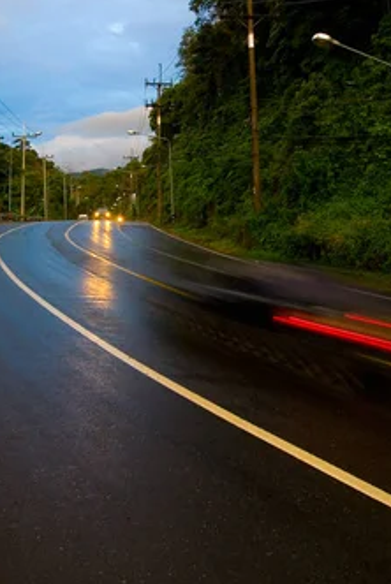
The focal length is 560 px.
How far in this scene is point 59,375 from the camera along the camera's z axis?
6.52 metres

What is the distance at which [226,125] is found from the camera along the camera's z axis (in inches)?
1827

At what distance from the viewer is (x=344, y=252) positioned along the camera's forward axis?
2222cm

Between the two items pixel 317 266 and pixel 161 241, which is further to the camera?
pixel 161 241

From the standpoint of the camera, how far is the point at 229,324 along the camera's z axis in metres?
10.0

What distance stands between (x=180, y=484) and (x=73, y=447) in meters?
1.02

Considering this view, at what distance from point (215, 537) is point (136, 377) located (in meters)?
3.16

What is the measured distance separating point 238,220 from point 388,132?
9370 mm

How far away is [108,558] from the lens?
133 inches

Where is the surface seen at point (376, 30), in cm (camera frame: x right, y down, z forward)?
(1078, -1558, 3180)

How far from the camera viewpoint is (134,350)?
778cm

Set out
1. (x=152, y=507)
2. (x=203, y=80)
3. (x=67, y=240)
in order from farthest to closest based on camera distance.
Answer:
(x=203, y=80)
(x=67, y=240)
(x=152, y=507)

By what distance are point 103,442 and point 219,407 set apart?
54.9 inches

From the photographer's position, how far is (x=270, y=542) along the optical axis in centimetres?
361

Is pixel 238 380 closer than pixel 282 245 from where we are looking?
Yes

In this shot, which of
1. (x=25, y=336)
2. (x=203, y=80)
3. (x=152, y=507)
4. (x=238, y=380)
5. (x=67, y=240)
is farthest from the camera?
(x=203, y=80)

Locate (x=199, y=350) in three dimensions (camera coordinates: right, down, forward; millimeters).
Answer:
(53, 788, 8011)

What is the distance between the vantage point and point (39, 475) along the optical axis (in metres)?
4.23

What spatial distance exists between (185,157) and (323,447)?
51688mm

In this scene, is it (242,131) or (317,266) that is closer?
(317,266)

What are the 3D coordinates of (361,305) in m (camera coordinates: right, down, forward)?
(4.00, 0.26, 13.81)

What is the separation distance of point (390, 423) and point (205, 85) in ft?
164

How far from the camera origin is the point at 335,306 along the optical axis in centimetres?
1313
